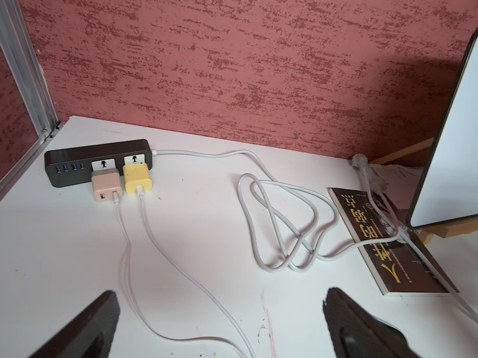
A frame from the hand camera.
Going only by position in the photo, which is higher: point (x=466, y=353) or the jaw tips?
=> the jaw tips
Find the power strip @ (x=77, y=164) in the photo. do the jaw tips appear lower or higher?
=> lower
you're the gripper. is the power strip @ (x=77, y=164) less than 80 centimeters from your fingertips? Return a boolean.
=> true
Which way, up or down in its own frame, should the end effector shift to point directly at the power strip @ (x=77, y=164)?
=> down
